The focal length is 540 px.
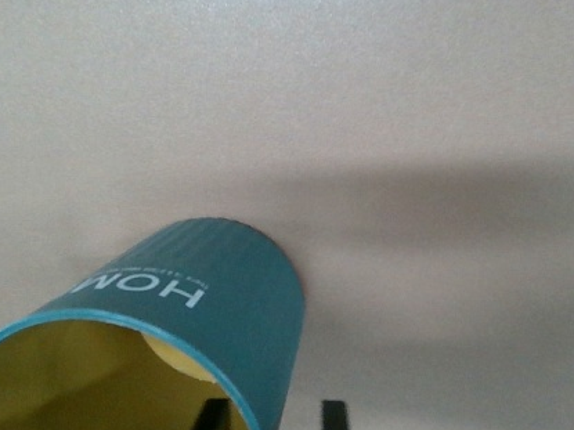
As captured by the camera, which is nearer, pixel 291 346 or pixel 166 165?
pixel 291 346

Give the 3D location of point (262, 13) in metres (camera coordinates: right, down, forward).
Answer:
(-0.009, -0.072, 0.194)

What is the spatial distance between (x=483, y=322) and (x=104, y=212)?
16.0cm

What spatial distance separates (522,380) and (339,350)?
76mm

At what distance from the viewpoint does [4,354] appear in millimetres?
149

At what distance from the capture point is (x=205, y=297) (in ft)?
0.492

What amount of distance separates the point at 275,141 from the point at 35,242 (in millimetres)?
114

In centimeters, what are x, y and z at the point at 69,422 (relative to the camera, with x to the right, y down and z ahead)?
(-7.1, 6.8, 17.6)

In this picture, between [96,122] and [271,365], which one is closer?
[271,365]

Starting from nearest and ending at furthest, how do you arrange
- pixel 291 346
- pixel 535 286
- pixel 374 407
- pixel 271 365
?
pixel 271 365
pixel 291 346
pixel 535 286
pixel 374 407

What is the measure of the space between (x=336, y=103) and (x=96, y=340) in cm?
12.5

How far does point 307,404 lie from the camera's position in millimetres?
230

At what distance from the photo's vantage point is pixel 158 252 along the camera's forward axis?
17.2 centimetres

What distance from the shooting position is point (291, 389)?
22.9 centimetres

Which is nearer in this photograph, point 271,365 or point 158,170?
point 271,365

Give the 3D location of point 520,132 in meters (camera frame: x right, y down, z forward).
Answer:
(0.084, -0.030, 0.189)

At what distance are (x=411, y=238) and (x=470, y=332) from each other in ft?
0.152

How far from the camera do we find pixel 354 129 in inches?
7.80

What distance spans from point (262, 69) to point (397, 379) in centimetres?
13.6

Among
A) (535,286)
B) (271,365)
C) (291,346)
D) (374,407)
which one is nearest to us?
(271,365)

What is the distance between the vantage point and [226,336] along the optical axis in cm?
14.0

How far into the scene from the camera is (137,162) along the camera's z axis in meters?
0.215

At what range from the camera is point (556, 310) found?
202 millimetres
